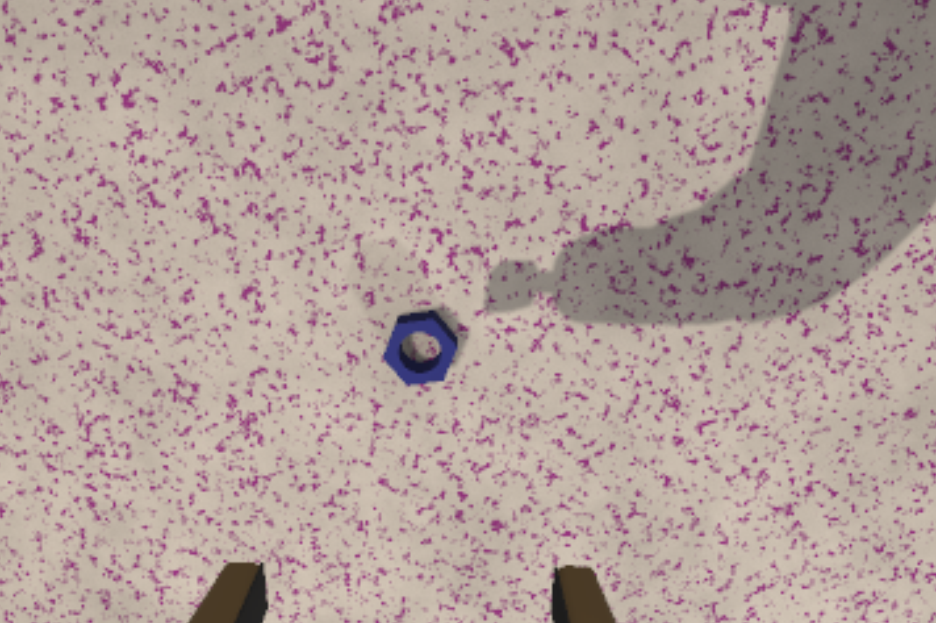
Counting only the direction the gripper points, the nut at column 416, row 366 is ahead of the jaw tips by 18 cm.
The approach-axis offset between the TCP and the spot at pixel column 193, row 435 is 19 cm.
Laterally, the spot at pixel column 193, row 435 lies away from the gripper tips by 13 cm left.
